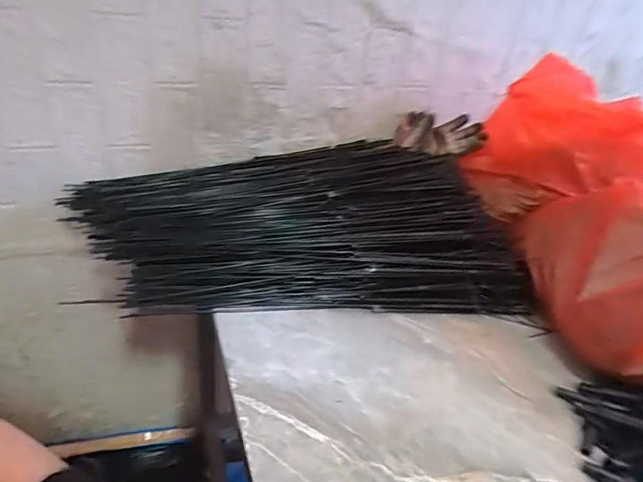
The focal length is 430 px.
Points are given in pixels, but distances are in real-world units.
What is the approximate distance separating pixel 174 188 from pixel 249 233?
0.146 metres

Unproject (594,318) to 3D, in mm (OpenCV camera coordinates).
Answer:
(290, 83, 493)

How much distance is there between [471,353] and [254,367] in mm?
253

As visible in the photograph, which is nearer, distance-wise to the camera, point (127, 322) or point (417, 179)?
point (417, 179)

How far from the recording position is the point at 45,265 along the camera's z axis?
74.6cm

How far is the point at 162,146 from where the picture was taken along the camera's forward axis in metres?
0.717

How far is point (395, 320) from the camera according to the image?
548 mm

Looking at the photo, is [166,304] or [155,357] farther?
[155,357]

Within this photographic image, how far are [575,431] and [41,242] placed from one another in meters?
0.812

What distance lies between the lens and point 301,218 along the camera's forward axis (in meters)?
0.642

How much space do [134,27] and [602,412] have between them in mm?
760

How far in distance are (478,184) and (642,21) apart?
510 millimetres

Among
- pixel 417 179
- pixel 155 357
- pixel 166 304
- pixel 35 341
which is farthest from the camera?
pixel 155 357

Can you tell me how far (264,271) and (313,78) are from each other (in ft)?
1.214

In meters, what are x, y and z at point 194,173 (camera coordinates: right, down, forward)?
(-0.212, -0.113, 0.698)

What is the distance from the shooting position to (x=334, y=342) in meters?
0.502

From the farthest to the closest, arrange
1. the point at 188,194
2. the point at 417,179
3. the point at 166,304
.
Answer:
the point at 417,179
the point at 188,194
the point at 166,304

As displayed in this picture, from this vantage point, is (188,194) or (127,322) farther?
(127,322)

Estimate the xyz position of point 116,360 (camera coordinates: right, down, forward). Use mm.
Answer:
(-453, 266, 912)

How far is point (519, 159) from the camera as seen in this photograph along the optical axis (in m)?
0.733

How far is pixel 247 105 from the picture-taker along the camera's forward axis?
0.736 meters

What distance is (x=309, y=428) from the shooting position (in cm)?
40.1

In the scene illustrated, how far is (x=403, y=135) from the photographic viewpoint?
0.815 metres
